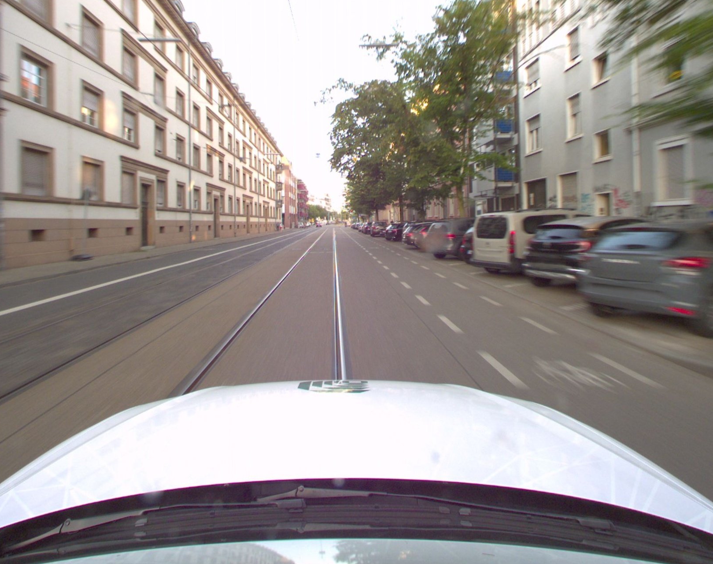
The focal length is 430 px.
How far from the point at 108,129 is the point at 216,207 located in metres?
19.4

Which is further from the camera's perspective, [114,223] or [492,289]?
[114,223]

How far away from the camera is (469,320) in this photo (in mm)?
6904

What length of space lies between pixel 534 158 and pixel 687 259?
1856cm

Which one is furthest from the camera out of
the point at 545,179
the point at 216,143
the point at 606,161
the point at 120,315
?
the point at 216,143

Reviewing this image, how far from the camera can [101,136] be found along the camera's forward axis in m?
17.9

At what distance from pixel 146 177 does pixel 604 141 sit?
2248 centimetres

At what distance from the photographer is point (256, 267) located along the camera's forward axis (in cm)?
1427

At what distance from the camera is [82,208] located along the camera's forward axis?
1686 centimetres

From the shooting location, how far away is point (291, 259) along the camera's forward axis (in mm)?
16386

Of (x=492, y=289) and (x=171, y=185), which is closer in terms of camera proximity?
(x=492, y=289)

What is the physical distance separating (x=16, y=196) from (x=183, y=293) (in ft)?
29.5

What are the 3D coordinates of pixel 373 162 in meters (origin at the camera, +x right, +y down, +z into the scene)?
(1.18, -8.87, 31.43)

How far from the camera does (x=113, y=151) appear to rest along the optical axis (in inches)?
749

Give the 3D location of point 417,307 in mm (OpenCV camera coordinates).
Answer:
(1047, 400, 7799)

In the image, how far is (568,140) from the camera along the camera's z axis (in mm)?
19307

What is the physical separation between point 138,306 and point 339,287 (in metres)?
4.11

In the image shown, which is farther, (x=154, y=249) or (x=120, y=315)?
(x=154, y=249)

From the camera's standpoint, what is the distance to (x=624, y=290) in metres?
6.35

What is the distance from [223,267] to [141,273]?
257cm

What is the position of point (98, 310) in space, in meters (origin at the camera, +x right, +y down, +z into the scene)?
(-4.50, 0.48, 7.27)

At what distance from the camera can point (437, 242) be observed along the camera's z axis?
17031 mm

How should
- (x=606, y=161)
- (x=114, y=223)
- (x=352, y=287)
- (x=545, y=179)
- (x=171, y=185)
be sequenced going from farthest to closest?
(x=171, y=185), (x=545, y=179), (x=114, y=223), (x=606, y=161), (x=352, y=287)
